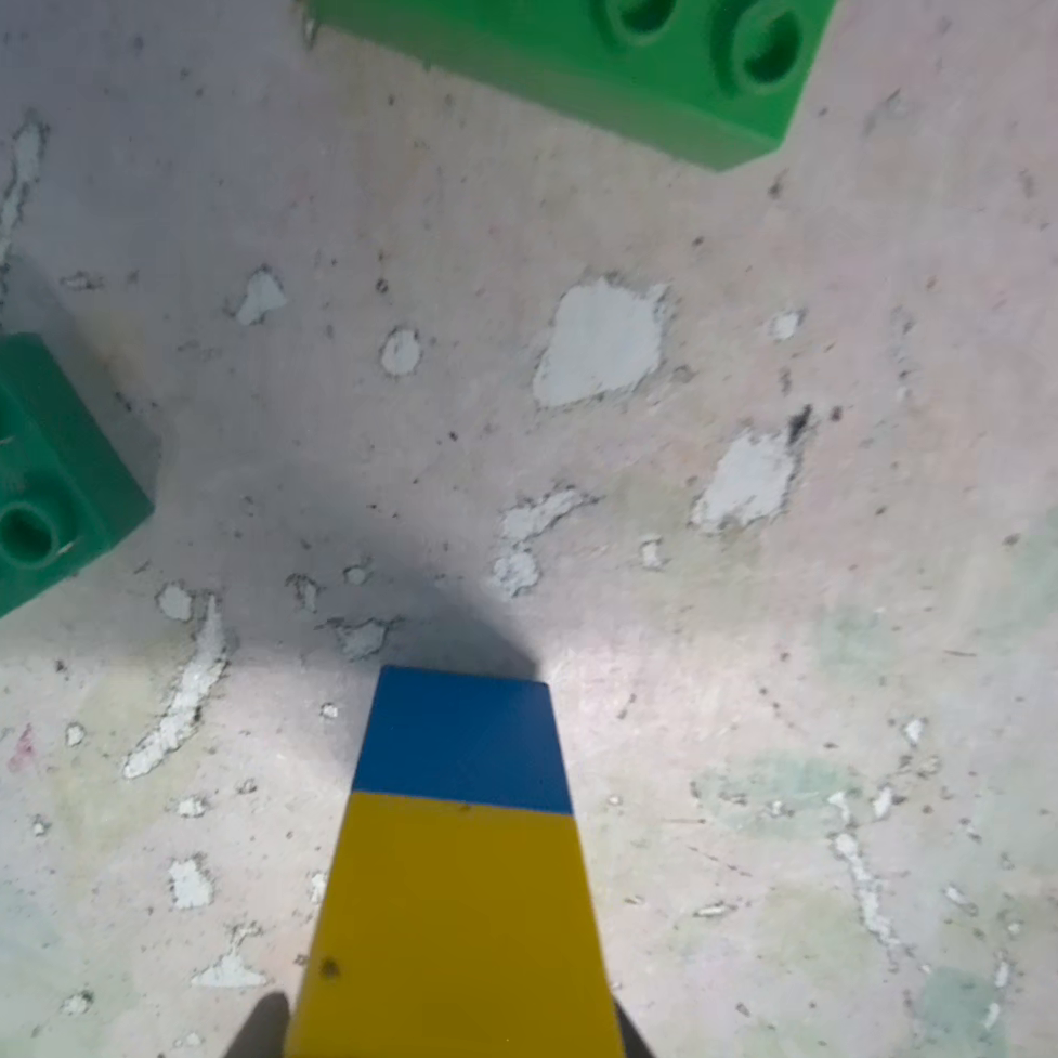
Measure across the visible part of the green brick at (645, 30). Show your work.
Physical span ≈ 5.9 cm
Opposite edges: (352, 30), (823, 30)
Span in pixels = 823 - 352 = 471 px
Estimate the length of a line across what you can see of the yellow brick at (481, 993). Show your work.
Physical span ≈ 3.0 cm
Opposite edges: (301, 993), (608, 993)
Span in pixels = 608 - 301 = 307 px
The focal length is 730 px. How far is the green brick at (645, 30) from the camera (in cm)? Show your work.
Distance = focal length * physical span / span in pixels = 730 * 5.9 / 471 = 9.1 cm
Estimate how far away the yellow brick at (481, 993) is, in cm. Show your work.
Distance = focal length * physical span / span in pixels = 730 * 3.0 / 307 = 7.1 cm
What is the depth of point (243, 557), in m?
0.13
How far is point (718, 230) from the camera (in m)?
0.11
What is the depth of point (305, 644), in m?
0.13
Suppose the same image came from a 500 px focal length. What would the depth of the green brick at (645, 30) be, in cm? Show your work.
Distance = focal length * physical span / span in pixels = 500 * 5.9 / 471 = 6.3 cm
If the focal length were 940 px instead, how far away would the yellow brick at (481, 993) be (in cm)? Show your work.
Distance = focal length * physical span / span in pixels = 940 * 3.0 / 307 = 9.2 cm
